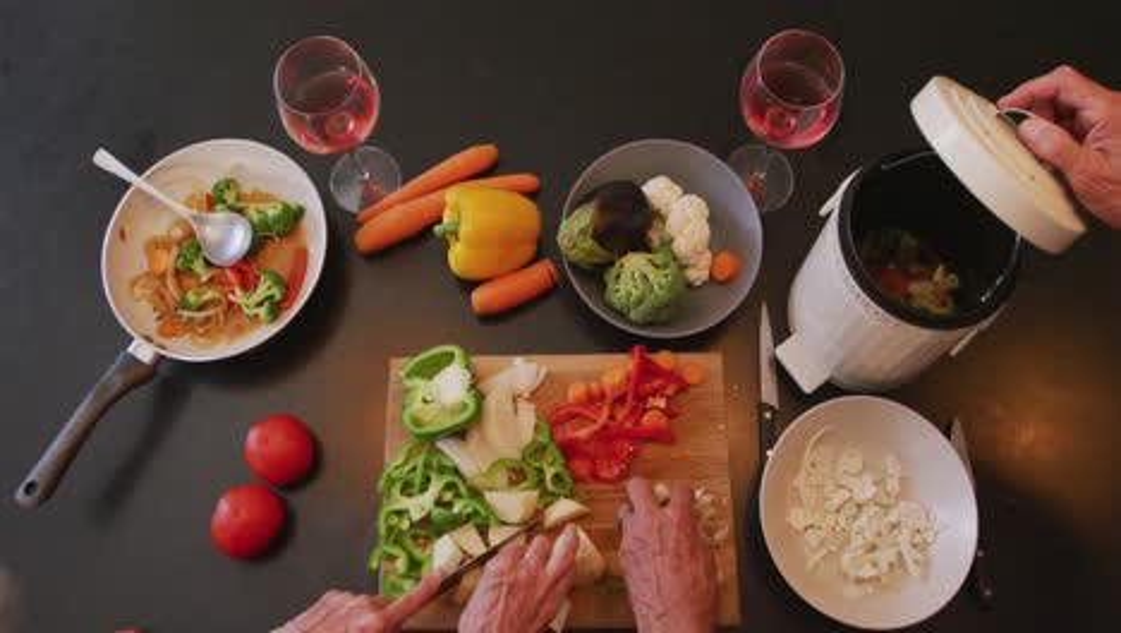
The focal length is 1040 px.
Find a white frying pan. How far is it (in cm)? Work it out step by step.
Location: (130, 264)
Edge pixels: (20, 504), (269, 149)
Size in pixels = sqrt((269 - 20)**2 + (504 - 149)**2) = 434 px
Real size ~ 42.7 cm
Distance from the camera = focal length * real size / size in pixels = 1040 * 42.7 / 434 = 102.3 cm
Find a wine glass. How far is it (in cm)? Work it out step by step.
Location: (786, 109)
Edge pixels: (755, 202), (810, 32)
Size in pixels = sqrt((810 - 755)**2 + (202 - 32)**2) = 179 px
Real size ~ 16.8 cm
Distance from the camera = focal length * real size / size in pixels = 1040 * 16.8 / 179 = 97.6 cm
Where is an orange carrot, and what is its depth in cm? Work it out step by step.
Location: (427, 212)
Edge pixels: (355, 240), (535, 176)
Size in pixels = sqrt((535 - 355)**2 + (240 - 176)**2) = 191 px
Real size ~ 18.9 cm
Distance from the camera = focal length * real size / size in pixels = 1040 * 18.9 / 191 = 102.9 cm
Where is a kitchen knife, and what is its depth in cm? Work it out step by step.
Location: (980, 545)
Edge pixels: (956, 418), (985, 605)
Size in pixels = sqrt((985 - 956)**2 + (605 - 418)**2) = 189 px
Real size ~ 16.5 cm
Distance from the camera = focal length * real size / size in pixels = 1040 * 16.5 / 189 = 90.8 cm
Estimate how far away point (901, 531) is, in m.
0.908
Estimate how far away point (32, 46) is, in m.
1.135
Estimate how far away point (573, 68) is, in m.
1.113
